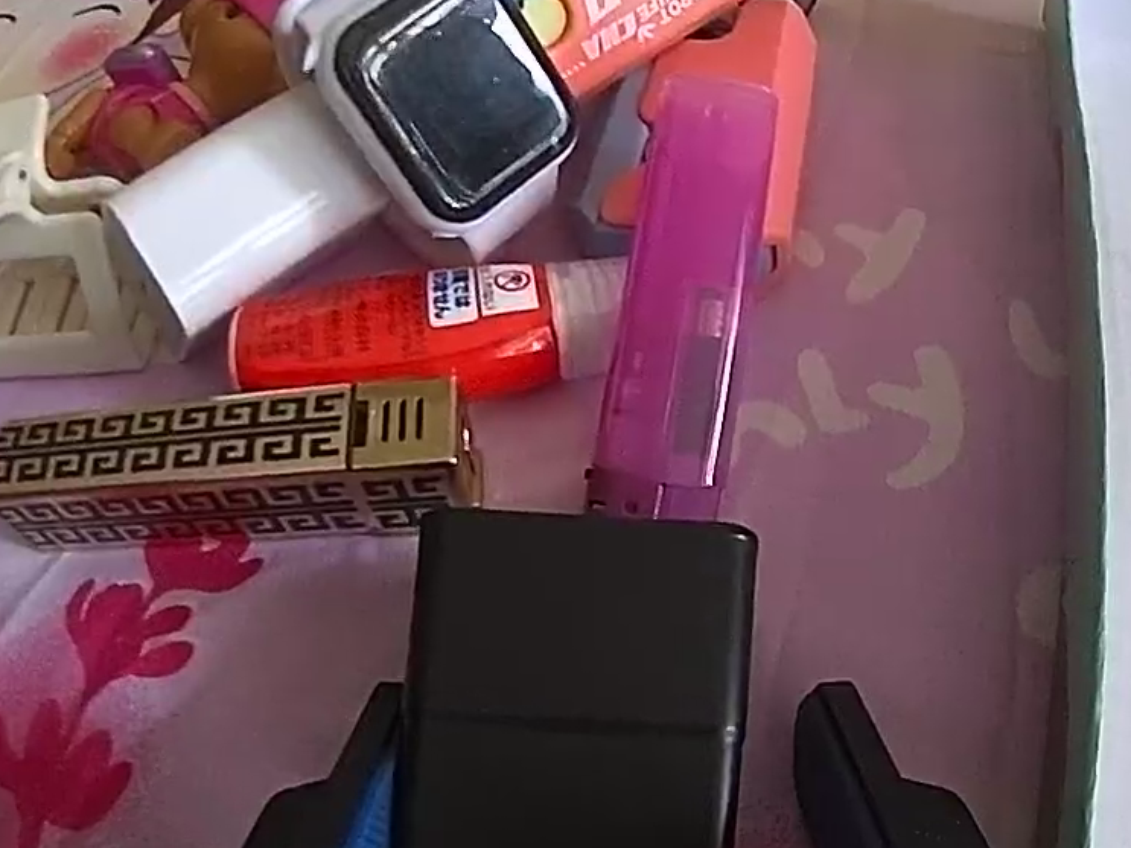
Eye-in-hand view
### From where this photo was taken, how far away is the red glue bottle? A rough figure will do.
14cm

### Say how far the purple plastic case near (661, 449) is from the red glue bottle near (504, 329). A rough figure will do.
3cm

